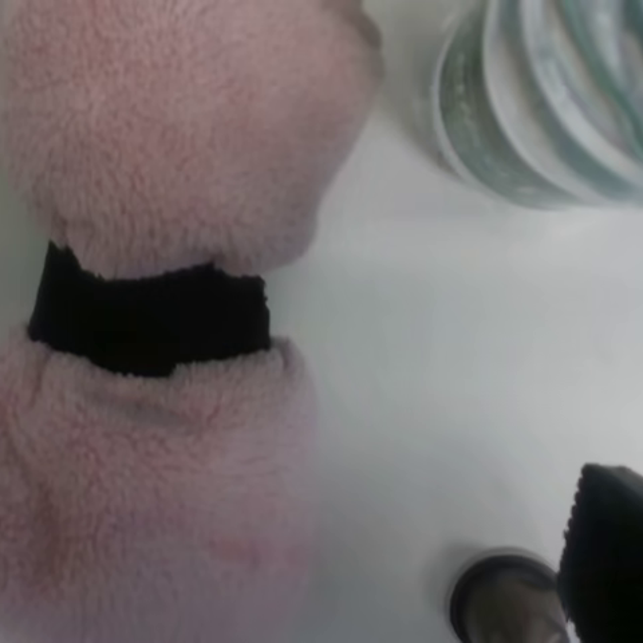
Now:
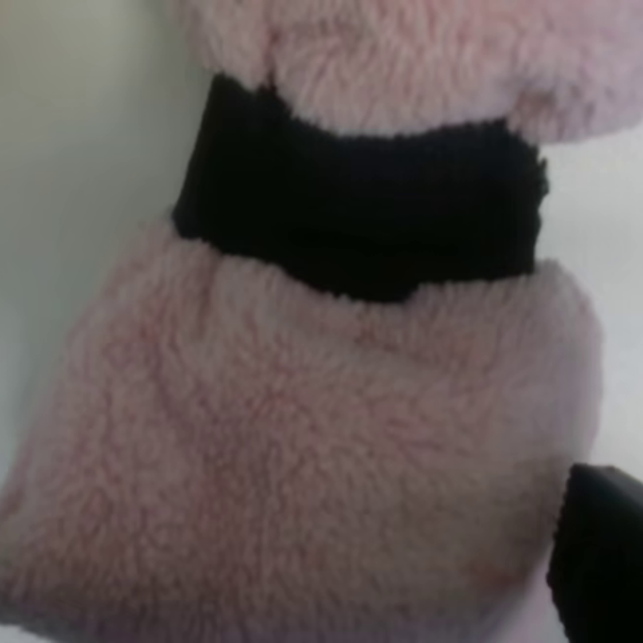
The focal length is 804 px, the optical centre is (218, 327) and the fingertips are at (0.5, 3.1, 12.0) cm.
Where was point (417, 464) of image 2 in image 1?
[164, 480]
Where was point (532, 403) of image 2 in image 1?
[238, 439]
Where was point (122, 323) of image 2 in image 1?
out of view
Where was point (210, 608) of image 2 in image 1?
[39, 577]
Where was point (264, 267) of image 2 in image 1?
[76, 359]
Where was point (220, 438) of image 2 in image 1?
[44, 472]
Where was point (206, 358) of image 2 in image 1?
[34, 421]
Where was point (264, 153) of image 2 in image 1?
[72, 286]
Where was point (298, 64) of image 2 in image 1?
[76, 241]
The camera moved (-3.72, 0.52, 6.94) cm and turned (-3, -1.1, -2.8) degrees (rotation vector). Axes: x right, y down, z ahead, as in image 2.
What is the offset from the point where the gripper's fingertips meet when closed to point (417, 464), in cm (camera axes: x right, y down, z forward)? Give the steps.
Match in image 1: (164, 480)
Lens distortion: small
Without the rotation = (164, 480) rotated by (3, 1.1, 2.8) degrees = (174, 434)
Parallax in x = 174 - 417 = -243 px
Pixels from centre = 174 - 218 = -44 px
Depth = (focal length * move right - pixels from centre * move ahead) / parallax = (804 * (-3.72) - (-44) * 6.94) / (-243) = (-2990.88 - (-305.36)) / (-243) = -2685.52 / (-243) = 11.1 cm
Right of the camera = (x - centre x) * depth / focal length = (417 - 218) * 11.1 / 804 = 2.7 cm
Down from the camera = (y - centre y) * depth / focal length = (464 - 327) * 11.1 / 804 = 1.9 cm
From the fingertips = (right, down, depth) - fingertips = (2.7, 1.9, 11.1) - (0.5, 3.1, 12.0) = (2.2, -1.2, -0.9) cm
Would the fingertips close on that exact spot? maybe
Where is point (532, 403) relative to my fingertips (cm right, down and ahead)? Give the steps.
Match in image 1: (238, 439)
Lens distortion: small
Without the rotation = (238, 439) rotated by (3, 1.1, 2.8) degrees = (249, 398)
Parallax in x = 249 - 532 = -283 px
Pixels from centre = 249 - 218 = 31 px
Depth = (focal length * move right - pixels from centre * move ahead) / parallax = (804 * (-3.72) - 31 * 6.94) / (-283) = (-2990.88 - 215.14) / (-283) = -3206.02 / (-283) = 11.3 cm
Right of the camera = (x - centre x) * depth / focal length = (532 - 218) * 11.3 / 804 = 4.4 cm
Down from the camera = (y - centre y) * depth / focal length = (403 - 327) * 11.3 / 804 = 1.1 cm
From the fingertips = (right, down, depth) - fingertips = (4.4, 1.1, 11.3) - (0.5, 3.1, 12.0) = (3.9, -2.0, -0.7) cm
Would the fingertips close on that exact spot? no
